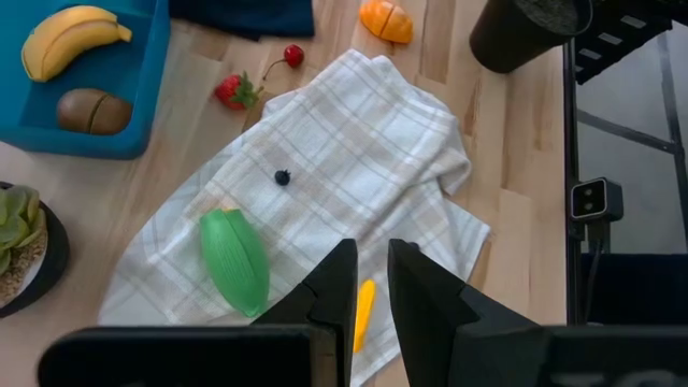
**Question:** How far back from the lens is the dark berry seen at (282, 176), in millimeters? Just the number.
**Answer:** 327

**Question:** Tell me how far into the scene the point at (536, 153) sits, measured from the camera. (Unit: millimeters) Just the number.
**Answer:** 454

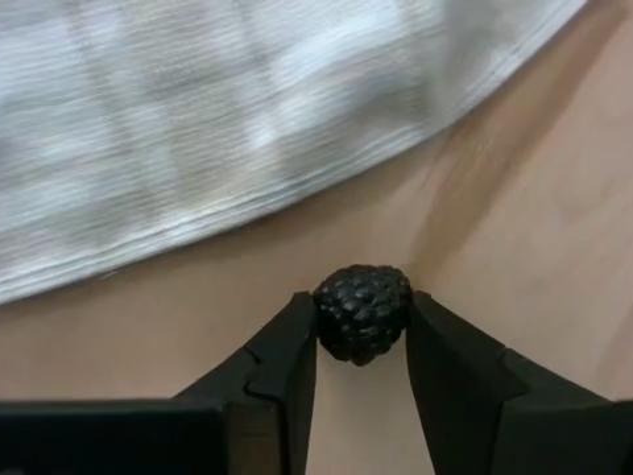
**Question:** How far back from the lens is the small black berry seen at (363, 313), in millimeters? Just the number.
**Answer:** 97

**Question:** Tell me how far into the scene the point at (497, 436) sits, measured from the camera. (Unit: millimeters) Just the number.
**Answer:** 59

